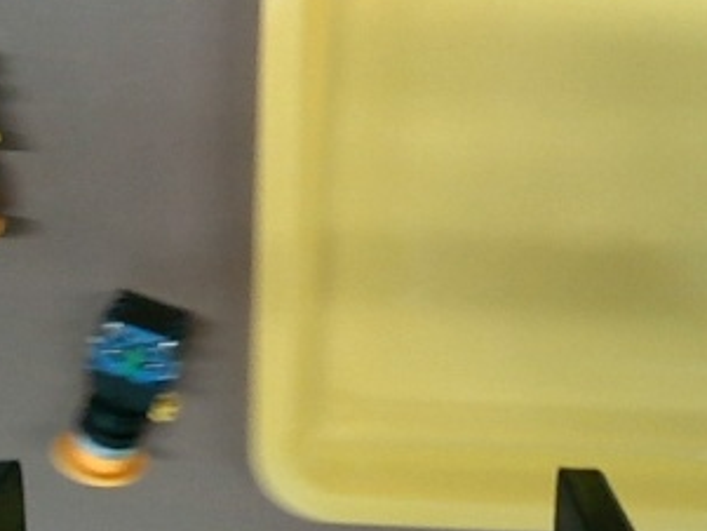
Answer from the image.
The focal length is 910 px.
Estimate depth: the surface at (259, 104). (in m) 0.367 meters
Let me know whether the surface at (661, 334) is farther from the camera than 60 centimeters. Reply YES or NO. NO
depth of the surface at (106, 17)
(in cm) 35.3 centimeters
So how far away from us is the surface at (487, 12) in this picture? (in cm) 34.9 centimeters
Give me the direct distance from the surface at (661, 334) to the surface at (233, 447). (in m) 0.201 meters
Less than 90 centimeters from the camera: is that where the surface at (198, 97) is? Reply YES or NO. YES
